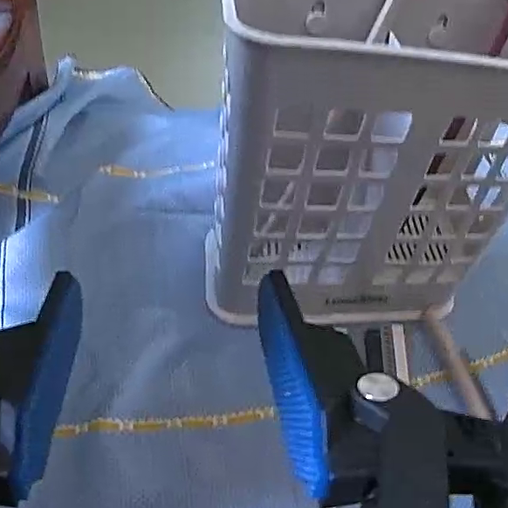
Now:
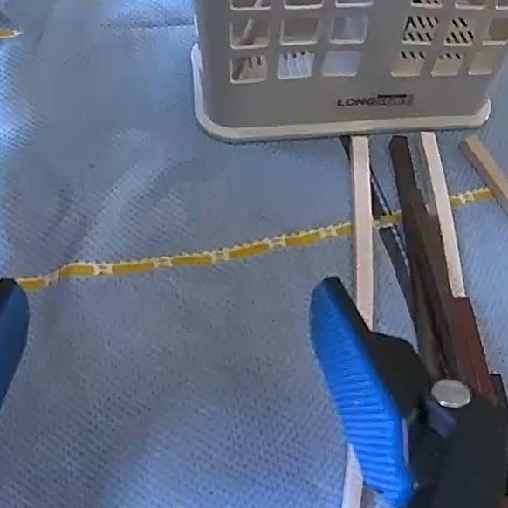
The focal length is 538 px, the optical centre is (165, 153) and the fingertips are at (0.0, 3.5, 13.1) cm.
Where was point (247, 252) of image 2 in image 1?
[242, 419]
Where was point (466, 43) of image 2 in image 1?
[437, 261]
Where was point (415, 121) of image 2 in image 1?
[388, 315]
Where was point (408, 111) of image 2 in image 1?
[384, 307]
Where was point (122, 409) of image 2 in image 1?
out of view
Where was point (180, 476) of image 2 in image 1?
out of view
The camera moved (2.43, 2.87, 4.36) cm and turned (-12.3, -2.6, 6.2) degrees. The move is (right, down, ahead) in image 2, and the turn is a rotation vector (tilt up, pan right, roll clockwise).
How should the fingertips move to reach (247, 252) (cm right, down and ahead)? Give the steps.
Same point in image 1: (242, 419)
Lens distortion: too large to triangulate
Estimated depth ≈ 18.7 cm
Right of the camera = (x - centre x) · depth / focal length = (247 - 165) · 18.7 / 538 = 2.9 cm
Down from the camera = (y - centre y) · depth / focal length = (252 - 153) · 18.7 / 538 = 3.4 cm
From the fingertips = (right, down, depth) - fingertips = (2.9, 3.4, 18.7) - (0.0, 3.5, 13.1) = (2.9, -0.1, 5.6) cm
Is that point where the fingertips would close? no
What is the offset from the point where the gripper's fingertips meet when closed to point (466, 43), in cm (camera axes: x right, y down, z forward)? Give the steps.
Same point in image 1: (437, 261)
Lens distortion: too large to triangulate
Estimated depth ≈ 17.6 cm
Right of the camera ≈ 11.3 cm
Down from the camera ≈ -4.1 cm
From the fingertips = (right, down, depth) - fingertips = (11.3, -4.1, 17.6) - (0.0, 3.5, 13.1) = (11.3, -7.6, 4.5) cm
Is that point where the fingertips would close? no
